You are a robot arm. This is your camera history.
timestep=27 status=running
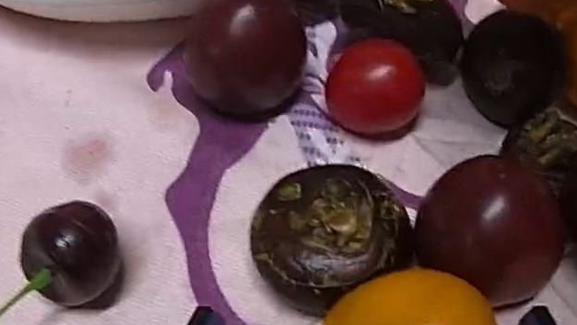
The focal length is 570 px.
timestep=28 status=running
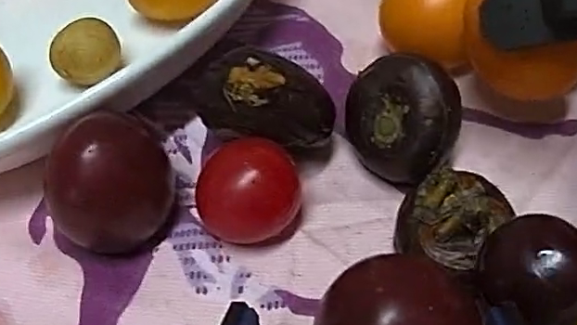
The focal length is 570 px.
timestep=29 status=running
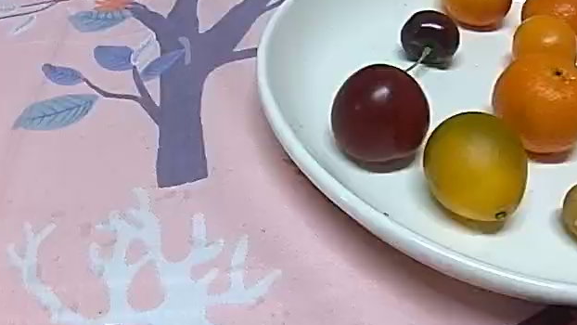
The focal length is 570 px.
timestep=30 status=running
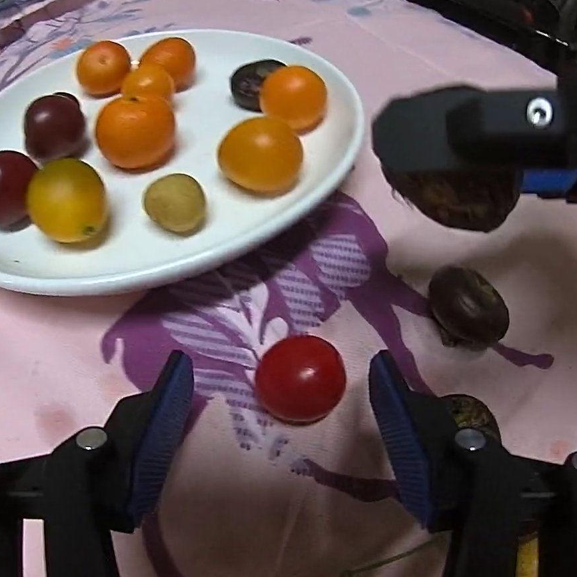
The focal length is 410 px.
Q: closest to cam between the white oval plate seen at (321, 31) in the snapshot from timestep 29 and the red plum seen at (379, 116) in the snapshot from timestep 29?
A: the red plum
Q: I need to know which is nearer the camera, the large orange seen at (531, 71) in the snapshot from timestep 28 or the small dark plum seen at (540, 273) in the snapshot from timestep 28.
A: the small dark plum
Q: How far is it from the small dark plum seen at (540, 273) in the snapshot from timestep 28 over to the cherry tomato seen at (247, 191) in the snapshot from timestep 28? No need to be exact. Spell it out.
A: eight centimetres
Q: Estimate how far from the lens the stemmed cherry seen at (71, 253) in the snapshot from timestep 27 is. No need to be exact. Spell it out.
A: thirteen centimetres
